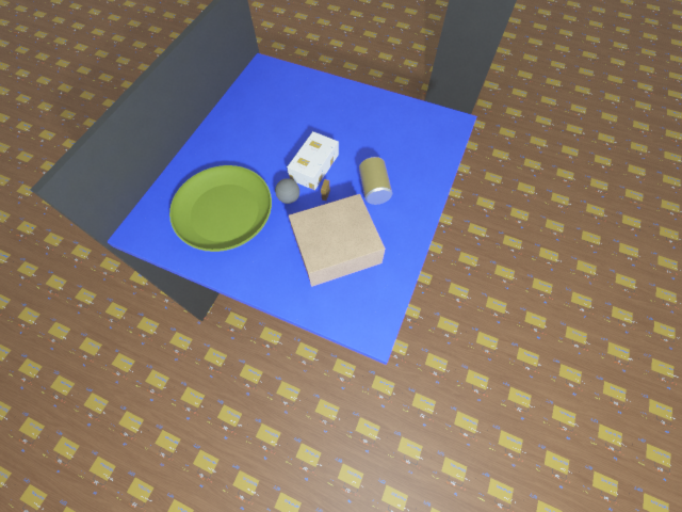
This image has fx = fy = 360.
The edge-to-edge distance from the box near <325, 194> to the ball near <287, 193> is 5.8 cm.
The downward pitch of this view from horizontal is 64 deg.
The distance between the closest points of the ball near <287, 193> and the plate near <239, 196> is 1.2 cm.
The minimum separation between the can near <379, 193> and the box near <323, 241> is 2.5 cm.
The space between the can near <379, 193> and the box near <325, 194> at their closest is 8.7 cm.
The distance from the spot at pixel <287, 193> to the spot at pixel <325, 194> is 10.3 cm.
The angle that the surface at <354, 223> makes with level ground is 0 deg.
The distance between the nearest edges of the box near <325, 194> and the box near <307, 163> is 2.6 cm.
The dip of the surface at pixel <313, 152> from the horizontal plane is 0 deg.
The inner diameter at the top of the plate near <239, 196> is 25.9 cm.
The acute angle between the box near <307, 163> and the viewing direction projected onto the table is 28 deg.
